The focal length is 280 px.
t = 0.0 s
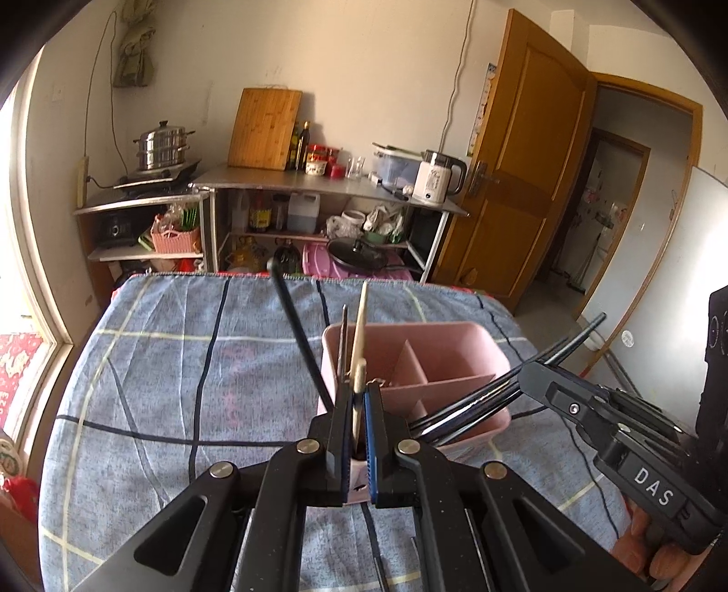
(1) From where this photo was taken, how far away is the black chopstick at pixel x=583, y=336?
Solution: 127 mm
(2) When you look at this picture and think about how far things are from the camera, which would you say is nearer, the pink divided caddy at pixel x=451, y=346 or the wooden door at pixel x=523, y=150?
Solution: the pink divided caddy
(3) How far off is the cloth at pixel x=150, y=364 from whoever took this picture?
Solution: 280 mm
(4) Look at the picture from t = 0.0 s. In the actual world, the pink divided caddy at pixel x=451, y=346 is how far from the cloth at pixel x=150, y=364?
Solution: 353 mm
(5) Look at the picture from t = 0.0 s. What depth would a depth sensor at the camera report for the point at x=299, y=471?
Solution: 70 mm
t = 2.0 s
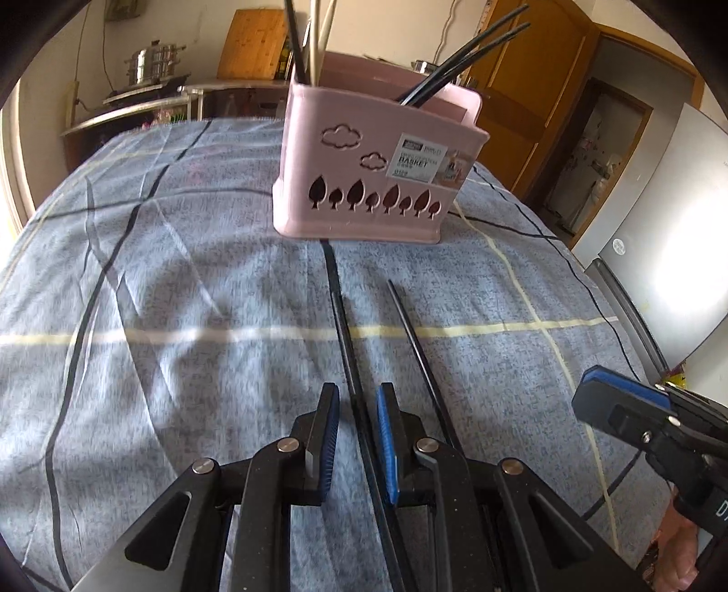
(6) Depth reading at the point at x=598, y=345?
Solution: 215 mm
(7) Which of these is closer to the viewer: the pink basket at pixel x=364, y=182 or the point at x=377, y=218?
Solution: the pink basket at pixel x=364, y=182
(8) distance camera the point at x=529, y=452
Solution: 130 mm
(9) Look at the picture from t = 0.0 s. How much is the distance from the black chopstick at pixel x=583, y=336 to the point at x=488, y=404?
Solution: 75 mm
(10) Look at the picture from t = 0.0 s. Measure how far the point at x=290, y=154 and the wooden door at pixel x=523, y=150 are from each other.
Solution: 1208 mm
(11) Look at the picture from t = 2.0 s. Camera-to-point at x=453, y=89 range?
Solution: 185 mm
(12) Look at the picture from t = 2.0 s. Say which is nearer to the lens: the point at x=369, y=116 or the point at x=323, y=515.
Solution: the point at x=323, y=515
